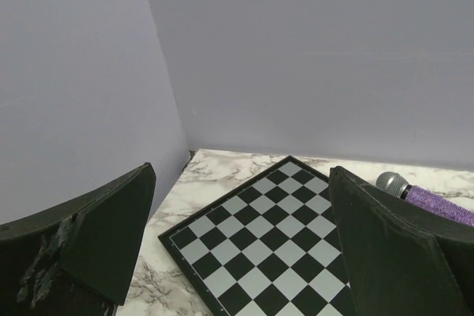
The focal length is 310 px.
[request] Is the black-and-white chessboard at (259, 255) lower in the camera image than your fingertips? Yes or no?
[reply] yes
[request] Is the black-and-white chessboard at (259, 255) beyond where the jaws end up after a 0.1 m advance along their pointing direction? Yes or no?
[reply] no
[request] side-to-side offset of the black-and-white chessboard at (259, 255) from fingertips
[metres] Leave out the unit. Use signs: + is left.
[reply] -0.016
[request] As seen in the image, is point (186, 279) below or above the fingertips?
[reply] below
